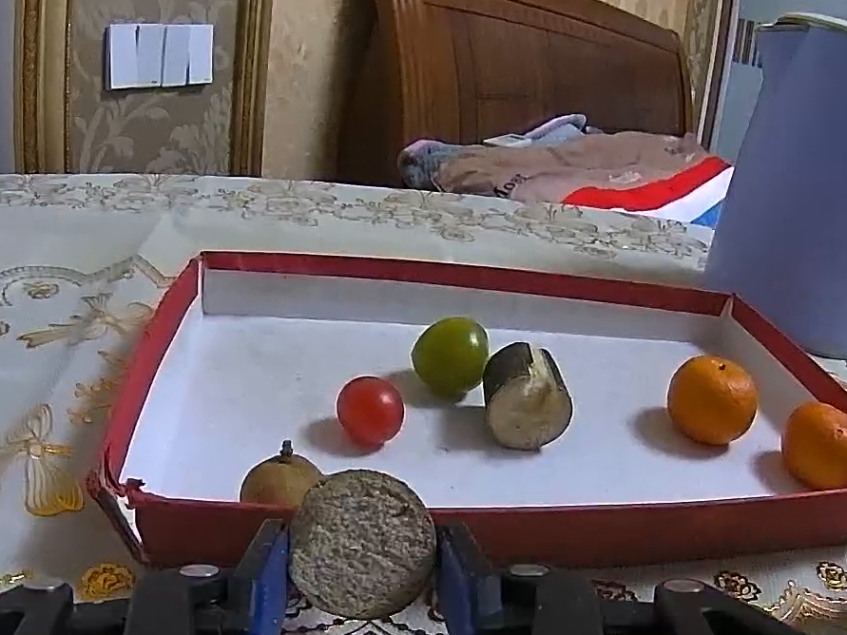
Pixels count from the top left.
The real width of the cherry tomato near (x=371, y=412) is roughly 2.7 cm.
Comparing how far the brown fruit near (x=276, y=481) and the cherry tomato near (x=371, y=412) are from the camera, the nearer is the brown fruit.
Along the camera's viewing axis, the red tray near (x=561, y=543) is 21.4 cm out.
